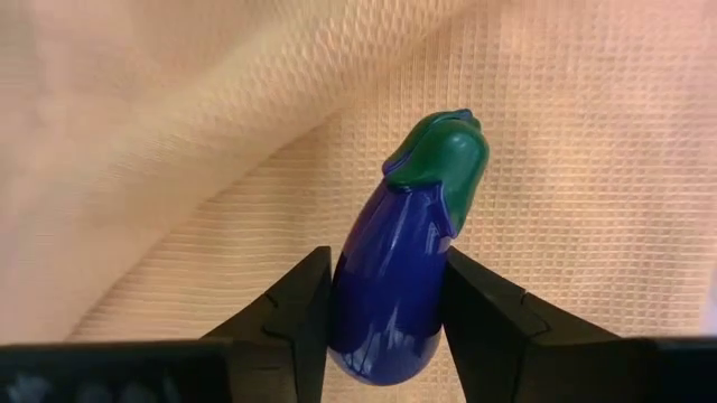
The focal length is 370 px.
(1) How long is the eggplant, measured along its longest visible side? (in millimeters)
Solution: 71mm
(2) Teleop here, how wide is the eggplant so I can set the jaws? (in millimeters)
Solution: 24mm
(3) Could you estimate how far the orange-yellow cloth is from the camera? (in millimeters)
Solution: 110mm
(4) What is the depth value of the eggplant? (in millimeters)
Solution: 86mm
